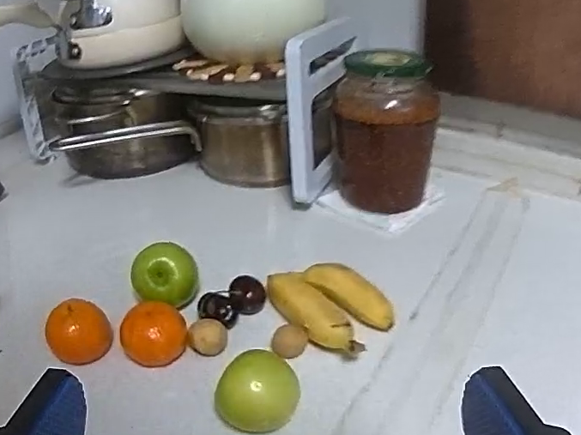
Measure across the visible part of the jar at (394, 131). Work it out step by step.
Physical size: about 9.1 cm
Endpoints: (335, 131), (435, 131)
Size in pixels = 435 - 335 = 100 px
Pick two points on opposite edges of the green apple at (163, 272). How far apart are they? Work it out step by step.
Physical size: about 4.9 cm
Endpoints: (132, 265), (197, 280)
Size in pixels = sqrt((197 - 132)^2 + (280 - 265)^2) = 67 px
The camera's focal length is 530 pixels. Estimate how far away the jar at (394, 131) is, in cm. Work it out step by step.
Depth = focal length * physical size / size in pixels = 530 * 9.1 / 100 = 48.2 cm
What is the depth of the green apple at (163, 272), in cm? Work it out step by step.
Depth = focal length * physical size / size in pixels = 530 * 4.9 / 67 = 38.8 cm
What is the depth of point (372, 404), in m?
0.307
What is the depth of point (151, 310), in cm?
34.3
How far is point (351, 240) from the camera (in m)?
0.470
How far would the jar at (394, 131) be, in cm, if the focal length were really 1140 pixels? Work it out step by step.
Depth = focal length * physical size / size in pixels = 1140 * 9.1 / 100 = 103.7 cm
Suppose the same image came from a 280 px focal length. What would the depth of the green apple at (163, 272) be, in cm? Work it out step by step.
Depth = focal length * physical size / size in pixels = 280 * 4.9 / 67 = 20.5 cm
